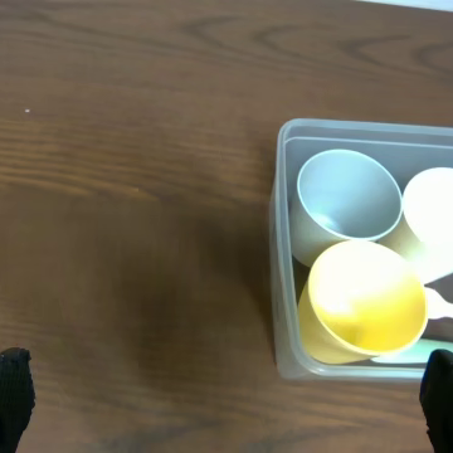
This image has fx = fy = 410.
The gap between the jaw tips and the container at [285, 253] is about 16.4 cm.
The arm's lateral step to align the jaws with the yellow cup at [364, 300] is 10.6 cm to the right.
The image puts the yellow cup at [364, 300] at a depth of 30.1 cm.
